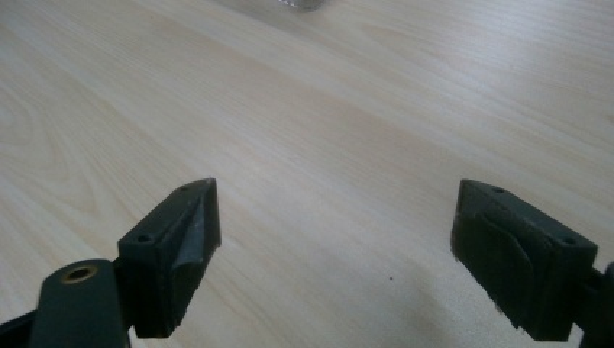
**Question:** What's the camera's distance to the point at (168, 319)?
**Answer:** The point at (168, 319) sits about 67 mm away.

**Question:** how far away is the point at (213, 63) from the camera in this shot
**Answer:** Roughly 209 mm from the viewpoint.

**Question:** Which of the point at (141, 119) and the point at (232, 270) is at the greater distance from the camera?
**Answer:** I think the point at (141, 119).

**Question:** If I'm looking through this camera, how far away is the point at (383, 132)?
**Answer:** The depth is 166 mm.

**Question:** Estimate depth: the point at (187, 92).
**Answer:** The point at (187, 92) sits about 197 mm away.

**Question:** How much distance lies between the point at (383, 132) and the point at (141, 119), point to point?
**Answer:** Estimated: 142 mm.

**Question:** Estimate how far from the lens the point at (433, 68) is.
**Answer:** 187 mm, roughly.

